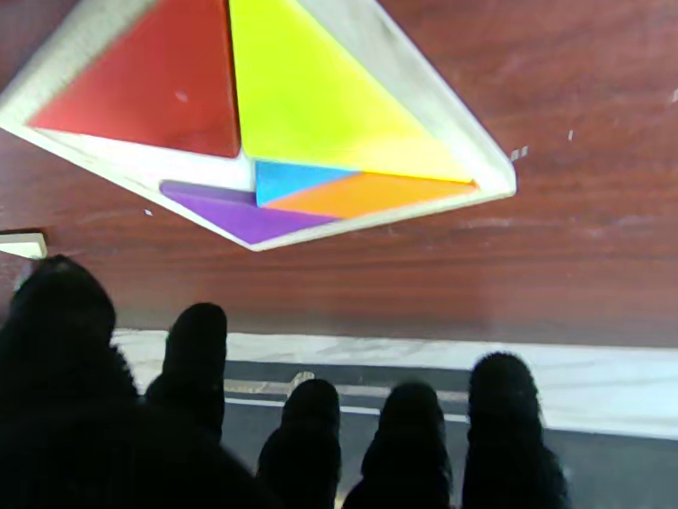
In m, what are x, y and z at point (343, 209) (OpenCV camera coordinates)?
(0.001, -0.022, 0.245)

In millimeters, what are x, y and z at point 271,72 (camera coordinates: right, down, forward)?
(-23, -59, 161)

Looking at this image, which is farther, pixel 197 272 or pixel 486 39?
pixel 197 272

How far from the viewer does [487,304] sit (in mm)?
385

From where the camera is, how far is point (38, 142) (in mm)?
205

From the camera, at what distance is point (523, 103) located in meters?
0.187

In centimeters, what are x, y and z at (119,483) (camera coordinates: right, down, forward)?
(-2.5, 2.6, 5.2)

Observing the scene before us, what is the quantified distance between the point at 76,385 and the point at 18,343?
1.3 centimetres

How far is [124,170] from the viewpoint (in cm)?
22.1

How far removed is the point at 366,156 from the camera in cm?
20.4

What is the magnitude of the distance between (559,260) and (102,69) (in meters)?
0.260

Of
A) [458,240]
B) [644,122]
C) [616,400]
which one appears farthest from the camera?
[616,400]

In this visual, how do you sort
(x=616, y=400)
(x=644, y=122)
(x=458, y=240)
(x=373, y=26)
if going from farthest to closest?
1. (x=616, y=400)
2. (x=458, y=240)
3. (x=644, y=122)
4. (x=373, y=26)

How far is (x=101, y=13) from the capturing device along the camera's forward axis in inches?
5.47

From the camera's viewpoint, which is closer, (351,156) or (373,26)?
(373,26)

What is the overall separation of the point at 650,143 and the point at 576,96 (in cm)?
4.3

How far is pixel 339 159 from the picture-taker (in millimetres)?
205

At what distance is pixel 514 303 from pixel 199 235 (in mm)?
230

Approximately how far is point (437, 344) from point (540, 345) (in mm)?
88

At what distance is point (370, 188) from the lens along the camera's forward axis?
0.741 ft

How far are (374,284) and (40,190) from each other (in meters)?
0.231

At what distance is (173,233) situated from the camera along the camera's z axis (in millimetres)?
304
